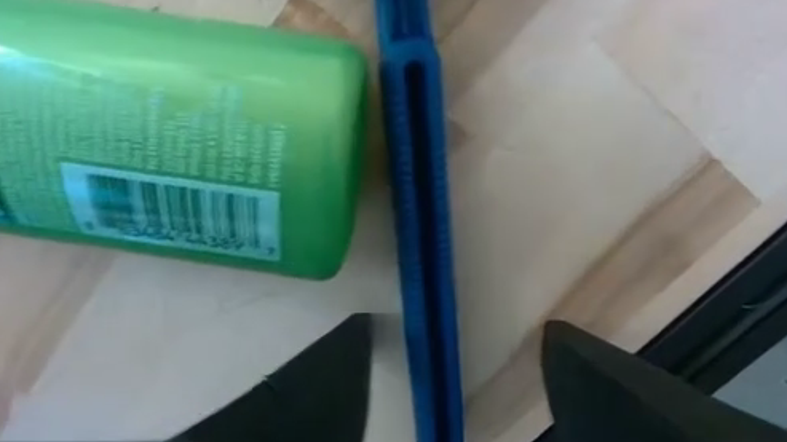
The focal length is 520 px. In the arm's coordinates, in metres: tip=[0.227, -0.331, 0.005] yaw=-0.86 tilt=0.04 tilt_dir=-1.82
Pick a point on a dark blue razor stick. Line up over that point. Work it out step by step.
Dark blue razor stick: pixel (422, 243)
Where the gripper would land: (457, 337)
Error right in the picture ≈ -0.008 m
Error up in the picture ≈ 0.026 m
Picture right, in the arm's axes = (cos(yaw), sin(yaw)) = (cos(-0.86), sin(-0.86)) = (0.652, -0.758)
Picture up, in the arm's axes = (-sin(yaw), cos(yaw)) = (0.758, 0.652)
Move = error right · picture right + error up · picture up = -0.008 · (0.652, -0.758) + 0.026 · (0.758, 0.652) = (0.014, 0.023) m
New position = tip + move = (0.227, -0.331) + (0.014, 0.023) = (0.241, -0.308) m
Length of the move = √(0.014² + 0.023²) = 0.027 m
Lined up before the move (within 0.02 m)? 0.027 ≥ 0.02, so no
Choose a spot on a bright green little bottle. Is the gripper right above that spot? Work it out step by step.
Bright green little bottle: pixel (118, 131)
Where the gripper would land: (457, 337)
Error right in the picture ≈ -0.050 m
Error up in the picture ≈ 0.048 m
Picture right, in the arm's axes = (cos(yaw), sin(yaw)) = (cos(-0.86), sin(-0.86)) = (0.652, -0.758)
Picture up, in the arm's axes = (-sin(yaw), cos(yaw)) = (0.758, 0.652)
Move = error right · picture right + error up · picture up = -0.050 · (0.652, -0.758) + 0.048 · (0.758, 0.652) = (0.004, 0.069) m
New position = tip + move = (0.227, -0.331) + (0.004, 0.069) = (0.231, -0.262) m
Length of the move = √(0.004² + 0.069²) = 0.069 m
Lined up (within 0.02 m)? 0.069 ≥ 0.02, so no
